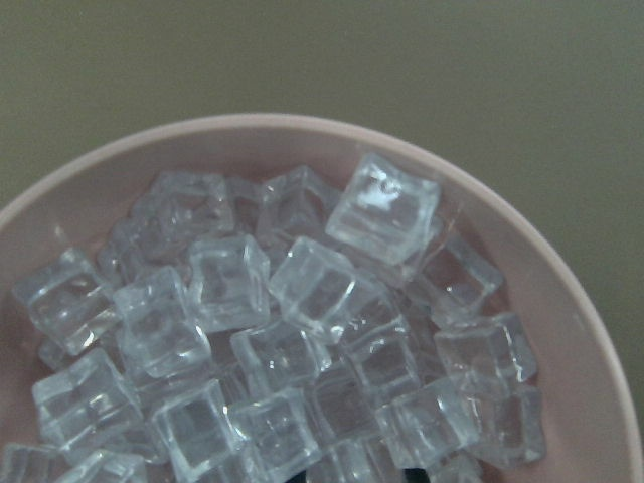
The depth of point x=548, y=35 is 22.5 cm.
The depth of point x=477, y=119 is 22.2 cm.
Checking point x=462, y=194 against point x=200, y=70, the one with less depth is point x=462, y=194.
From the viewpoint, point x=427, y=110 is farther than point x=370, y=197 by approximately 8.7 cm.
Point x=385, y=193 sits 13.3 cm from the camera.
